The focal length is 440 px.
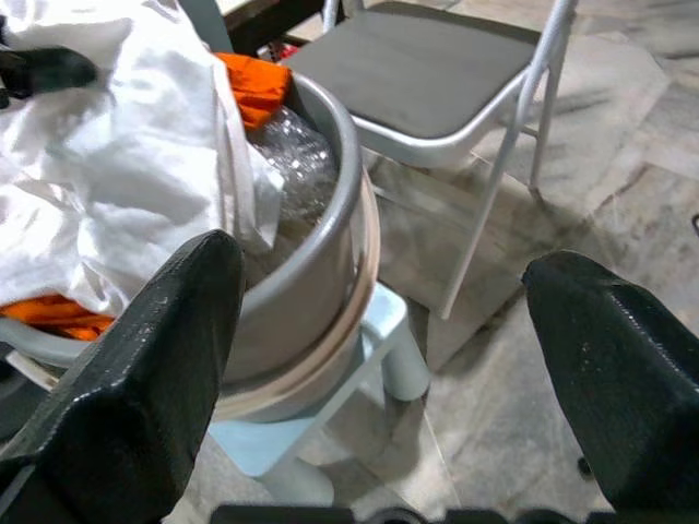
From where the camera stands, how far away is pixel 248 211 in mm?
351

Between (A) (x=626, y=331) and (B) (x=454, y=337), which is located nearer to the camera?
(A) (x=626, y=331)

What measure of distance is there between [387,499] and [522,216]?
661 millimetres

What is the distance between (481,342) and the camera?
86.4 cm

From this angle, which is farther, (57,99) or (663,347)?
(57,99)

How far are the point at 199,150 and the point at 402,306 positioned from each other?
384 mm

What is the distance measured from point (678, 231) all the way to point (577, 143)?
1.040 ft

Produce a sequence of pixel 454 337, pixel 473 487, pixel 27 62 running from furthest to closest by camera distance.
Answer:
pixel 454 337 > pixel 473 487 > pixel 27 62

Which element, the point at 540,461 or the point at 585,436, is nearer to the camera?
the point at 585,436

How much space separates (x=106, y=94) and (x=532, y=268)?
0.329 metres

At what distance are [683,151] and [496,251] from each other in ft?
1.760

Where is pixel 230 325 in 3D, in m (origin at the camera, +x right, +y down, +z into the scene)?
(-0.026, 0.014, 0.096)

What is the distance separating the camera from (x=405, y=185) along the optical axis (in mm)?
1113

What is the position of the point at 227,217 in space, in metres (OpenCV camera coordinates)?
(-0.090, -0.032, 0.323)

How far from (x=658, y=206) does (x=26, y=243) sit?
1.130m

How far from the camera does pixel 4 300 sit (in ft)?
0.986

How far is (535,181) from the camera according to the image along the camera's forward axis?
3.347ft

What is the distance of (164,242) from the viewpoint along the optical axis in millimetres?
307

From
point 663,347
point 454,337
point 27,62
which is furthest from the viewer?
point 454,337

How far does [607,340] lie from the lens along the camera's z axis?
7.1cm

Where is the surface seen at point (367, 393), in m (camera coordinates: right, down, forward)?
(0.034, 0.253, 0.839)

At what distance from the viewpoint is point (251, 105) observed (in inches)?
16.14

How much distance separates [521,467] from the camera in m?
0.733
